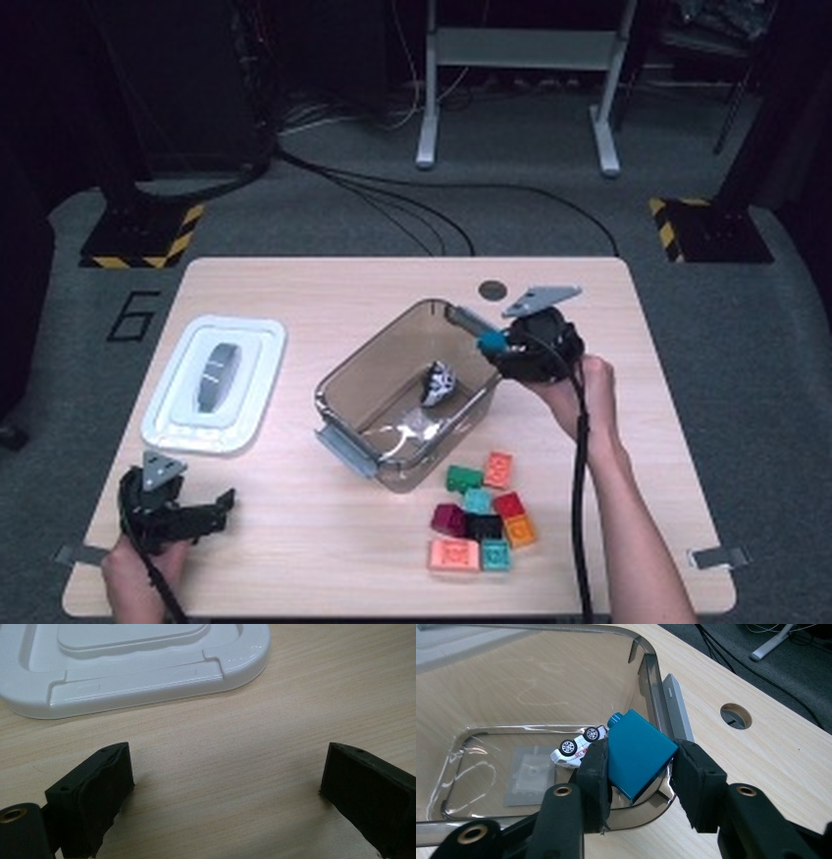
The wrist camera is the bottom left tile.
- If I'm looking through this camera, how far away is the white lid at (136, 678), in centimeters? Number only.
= 12
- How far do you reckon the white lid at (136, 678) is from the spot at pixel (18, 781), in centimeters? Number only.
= 8
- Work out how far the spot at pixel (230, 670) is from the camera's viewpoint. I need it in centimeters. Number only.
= 12
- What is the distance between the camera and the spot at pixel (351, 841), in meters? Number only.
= 0.09
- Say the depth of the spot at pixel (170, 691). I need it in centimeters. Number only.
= 12
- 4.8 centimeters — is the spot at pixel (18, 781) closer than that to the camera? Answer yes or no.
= no
